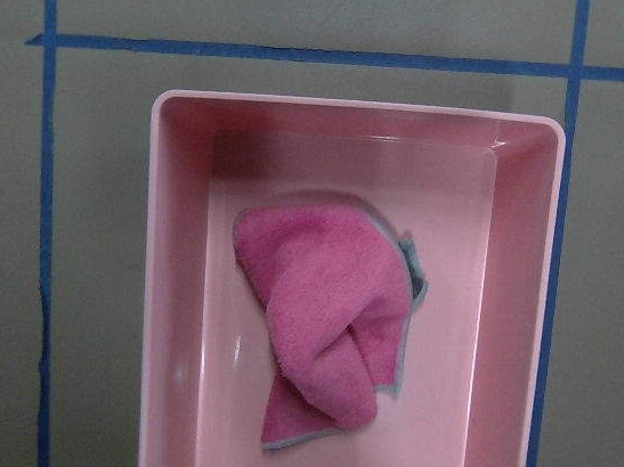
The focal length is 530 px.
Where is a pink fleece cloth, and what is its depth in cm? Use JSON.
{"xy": [327, 273], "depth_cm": 37.3}
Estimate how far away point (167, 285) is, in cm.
33.8
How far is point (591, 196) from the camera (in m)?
0.418
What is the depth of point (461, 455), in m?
0.432
